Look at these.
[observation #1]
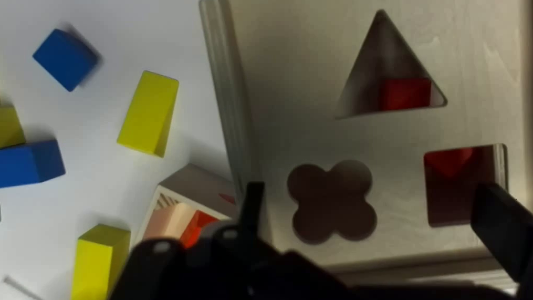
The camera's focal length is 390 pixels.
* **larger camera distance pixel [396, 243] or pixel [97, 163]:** Pixel [97, 163]
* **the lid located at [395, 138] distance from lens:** 6.3 inches
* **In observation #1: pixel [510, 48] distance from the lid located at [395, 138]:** 2.2 inches
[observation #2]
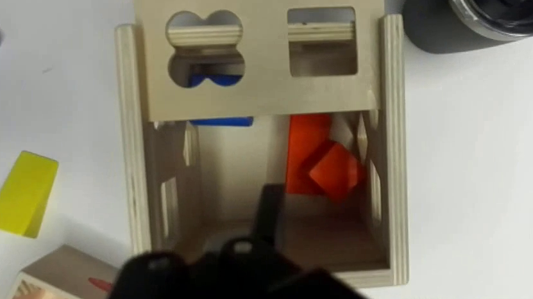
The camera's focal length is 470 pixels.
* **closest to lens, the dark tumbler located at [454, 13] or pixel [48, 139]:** The dark tumbler located at [454, 13]
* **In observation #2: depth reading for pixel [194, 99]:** 9.5 inches
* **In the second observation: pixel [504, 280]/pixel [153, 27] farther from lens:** Pixel [504, 280]
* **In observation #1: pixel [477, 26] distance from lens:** 5.8 inches
